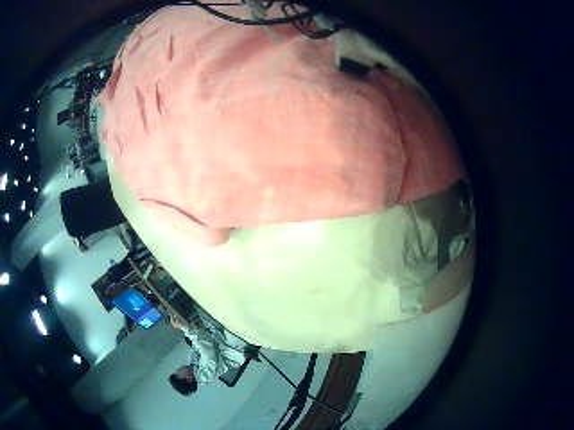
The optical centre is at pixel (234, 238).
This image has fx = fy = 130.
Q1. Which has the lower depth value, the point at (x=332, y=334) or the point at (x=260, y=212)?
a) the point at (x=332, y=334)
b) the point at (x=260, y=212)
A1. b)

Q2. How far off is the point at (x=158, y=318) from whoever took this picture?
a) 2948 mm
b) 1772 mm
c) 4903 mm
d) 8156 mm
A2. b)

Q3. Can you tell me whether the point at (x=325, y=248) or the point at (x=336, y=343) is closer to the camera?
a) the point at (x=325, y=248)
b) the point at (x=336, y=343)
A3. a)

Q4. Tell me how far into the scene the point at (x=329, y=334) sits, measured from the camera.
a) 138 mm
b) 534 mm
c) 70 mm
d) 272 mm
A4. a)

